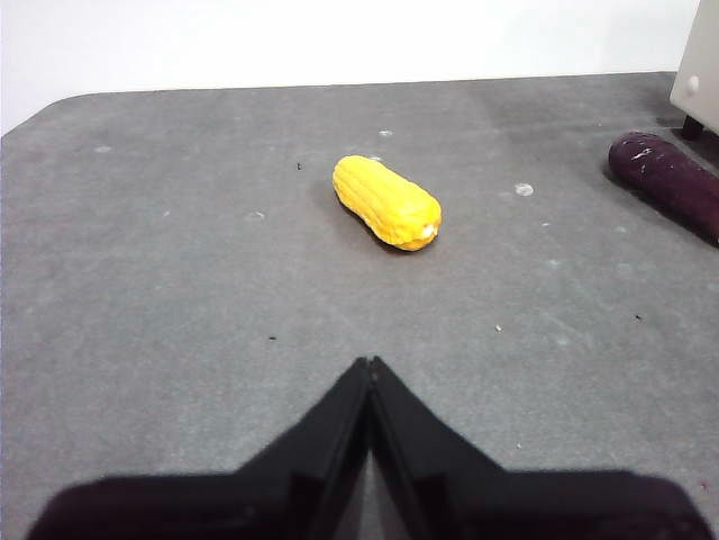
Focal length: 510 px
The purple eggplant @ 649,165: offset from the fingertips, in the hand frame? [centimetres] No need to be exact.

Estimate: 22cm to the right, 1cm up and 31cm forward.

Sideways, where's the yellow corn cob @ 400,213 compared to the fingertips? [centimetres] No need to be exact.

About 2cm to the right.

The yellow corn cob @ 400,213: how far in front of the fingers, along the direction the hand points? [centimetres] No need to be exact.

24cm more.

